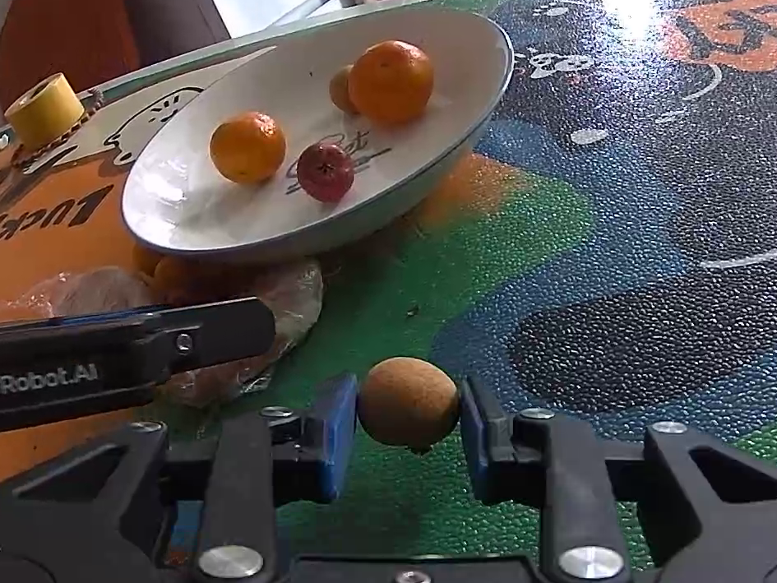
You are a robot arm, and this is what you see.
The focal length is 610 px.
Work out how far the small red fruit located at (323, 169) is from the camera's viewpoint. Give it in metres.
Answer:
0.265 m.
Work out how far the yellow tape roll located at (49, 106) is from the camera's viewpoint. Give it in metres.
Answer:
0.541 m.
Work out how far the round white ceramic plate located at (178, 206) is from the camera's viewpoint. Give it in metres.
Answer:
0.297 m.
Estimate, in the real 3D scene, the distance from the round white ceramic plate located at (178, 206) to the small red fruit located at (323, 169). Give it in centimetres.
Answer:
8.8 cm.
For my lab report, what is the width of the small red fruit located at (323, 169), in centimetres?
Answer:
2.7 cm.
